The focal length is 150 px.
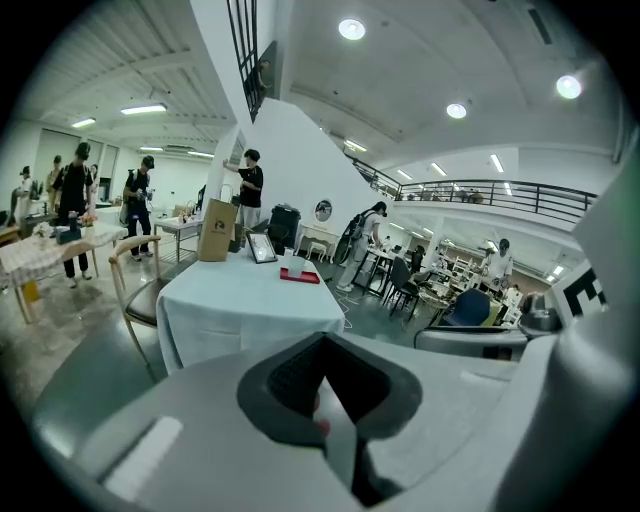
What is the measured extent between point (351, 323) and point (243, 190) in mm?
2324

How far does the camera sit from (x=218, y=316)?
369 mm

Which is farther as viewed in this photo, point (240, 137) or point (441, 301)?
point (240, 137)

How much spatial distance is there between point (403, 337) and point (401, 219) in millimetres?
4382

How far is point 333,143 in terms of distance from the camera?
10.403 feet

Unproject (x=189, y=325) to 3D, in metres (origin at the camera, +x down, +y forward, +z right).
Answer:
(0.202, 0.344, -0.394)

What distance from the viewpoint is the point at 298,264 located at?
0.700 m

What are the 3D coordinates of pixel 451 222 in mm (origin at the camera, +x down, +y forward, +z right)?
(-1034, 3535, 3776)

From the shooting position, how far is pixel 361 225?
221.3cm

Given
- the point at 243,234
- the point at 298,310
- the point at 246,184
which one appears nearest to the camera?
the point at 298,310

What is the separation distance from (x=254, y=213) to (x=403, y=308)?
2.861 m

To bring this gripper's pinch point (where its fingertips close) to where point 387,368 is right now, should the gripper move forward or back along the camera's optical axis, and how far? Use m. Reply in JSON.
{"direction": "back", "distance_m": 0.052}

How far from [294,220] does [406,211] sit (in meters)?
3.843

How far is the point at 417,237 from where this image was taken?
15.186 ft

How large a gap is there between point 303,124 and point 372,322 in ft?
13.852

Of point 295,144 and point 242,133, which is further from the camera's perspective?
point 295,144

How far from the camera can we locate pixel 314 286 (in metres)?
0.694

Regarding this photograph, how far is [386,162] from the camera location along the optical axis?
174.09 inches

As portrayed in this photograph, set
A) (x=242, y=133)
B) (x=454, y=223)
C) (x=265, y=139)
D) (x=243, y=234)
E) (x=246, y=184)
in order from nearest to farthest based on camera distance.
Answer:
(x=243, y=234) → (x=246, y=184) → (x=242, y=133) → (x=265, y=139) → (x=454, y=223)

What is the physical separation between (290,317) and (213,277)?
0.339m

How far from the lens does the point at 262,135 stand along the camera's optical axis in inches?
106.87

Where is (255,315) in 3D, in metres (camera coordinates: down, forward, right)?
(0.168, 0.404, -0.192)

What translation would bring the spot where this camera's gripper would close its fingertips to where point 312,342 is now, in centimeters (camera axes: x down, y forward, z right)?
(0.2, -1.9, -1.4)

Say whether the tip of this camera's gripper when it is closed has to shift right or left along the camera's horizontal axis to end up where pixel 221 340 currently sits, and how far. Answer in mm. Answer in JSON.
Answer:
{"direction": "left", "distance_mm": 317}

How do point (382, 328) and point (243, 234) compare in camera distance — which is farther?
point (382, 328)

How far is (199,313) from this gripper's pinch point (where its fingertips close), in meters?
0.444

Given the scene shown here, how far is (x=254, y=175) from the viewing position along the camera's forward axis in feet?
6.290
